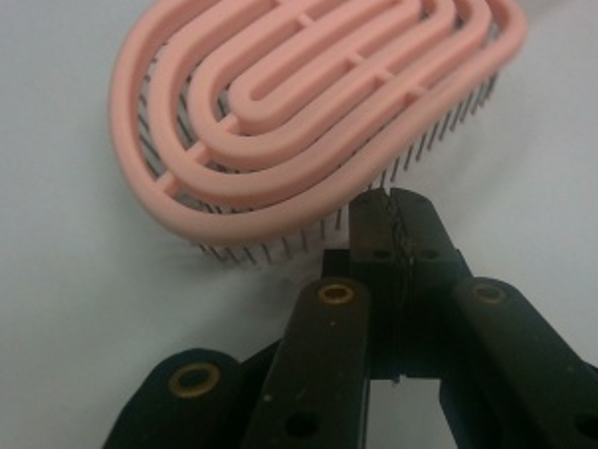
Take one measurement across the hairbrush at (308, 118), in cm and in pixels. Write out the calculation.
Actual size ≈ 10.4 cm
Edges: (109, 118), (464, 118)
Size in the image = 464 - 109 = 355 px
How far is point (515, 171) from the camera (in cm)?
13.7
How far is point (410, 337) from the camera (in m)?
0.079
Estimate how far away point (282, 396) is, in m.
0.051
